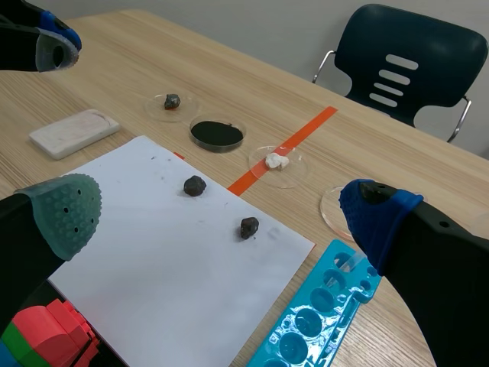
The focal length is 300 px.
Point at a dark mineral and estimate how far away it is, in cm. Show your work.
Position in the image: (194, 186)
Edge pixels: (187, 194), (201, 179)
Apparent size = sqrt((201 - 187)**2 + (194 - 179)**2) = 21 px
Physical size ~ 2.6 cm
Depth = focal length * physical size / apparent size = 300 * 2.6 / 21 = 37.1 cm
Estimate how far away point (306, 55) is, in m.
1.211
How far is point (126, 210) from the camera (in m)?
0.354
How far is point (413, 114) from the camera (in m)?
1.139
